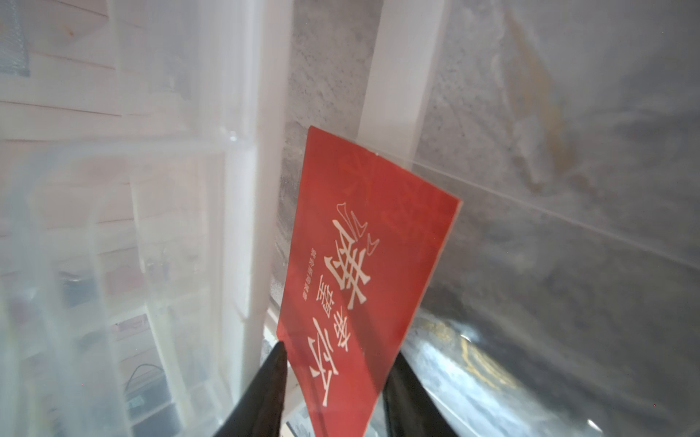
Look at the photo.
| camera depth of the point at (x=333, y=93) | 128 mm. |
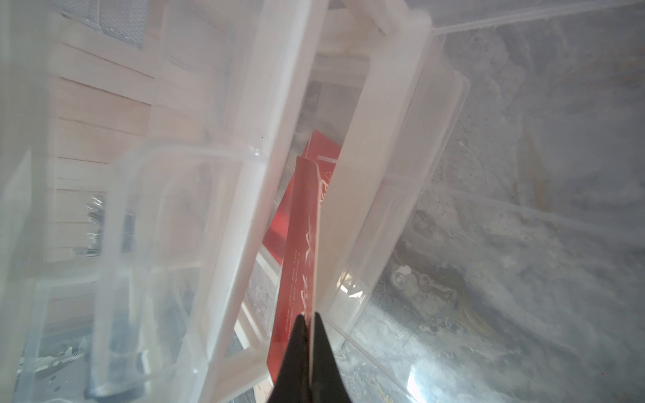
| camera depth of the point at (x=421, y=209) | 167 mm. |
